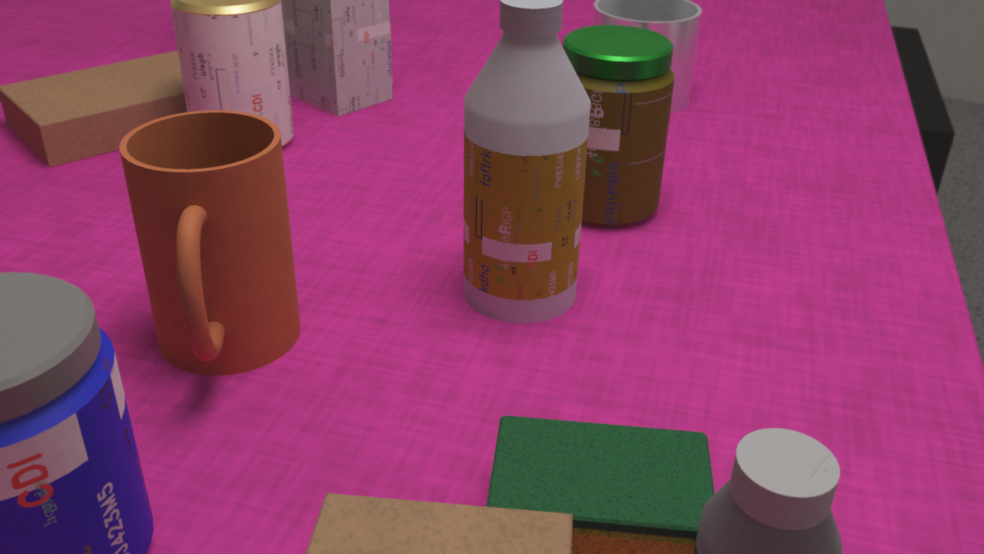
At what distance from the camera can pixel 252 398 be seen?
454 mm

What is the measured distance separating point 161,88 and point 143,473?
0.392 m

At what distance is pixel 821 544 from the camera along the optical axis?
281 millimetres

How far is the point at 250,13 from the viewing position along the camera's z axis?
633 mm

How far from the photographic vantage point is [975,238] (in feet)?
7.402

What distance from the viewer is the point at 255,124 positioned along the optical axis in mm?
467

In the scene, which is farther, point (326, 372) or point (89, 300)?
point (326, 372)

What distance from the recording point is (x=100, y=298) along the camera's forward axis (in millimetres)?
525

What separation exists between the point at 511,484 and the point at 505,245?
15.7cm

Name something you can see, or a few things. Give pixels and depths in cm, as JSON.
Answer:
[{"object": "jar", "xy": [623, 119], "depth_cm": 56.2}, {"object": "can", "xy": [235, 58], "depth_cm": 64.2}]

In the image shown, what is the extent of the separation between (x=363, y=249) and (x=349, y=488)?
0.204 meters

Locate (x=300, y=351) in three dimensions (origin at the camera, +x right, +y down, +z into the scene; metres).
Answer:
(-0.098, 0.038, 0.486)

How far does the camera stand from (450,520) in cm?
33.2

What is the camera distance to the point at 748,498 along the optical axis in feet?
0.914

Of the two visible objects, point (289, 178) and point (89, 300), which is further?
point (289, 178)

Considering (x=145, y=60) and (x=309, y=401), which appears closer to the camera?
(x=309, y=401)

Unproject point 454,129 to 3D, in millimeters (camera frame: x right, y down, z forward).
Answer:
(-29, -115, 740)

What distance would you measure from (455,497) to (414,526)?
0.237 feet
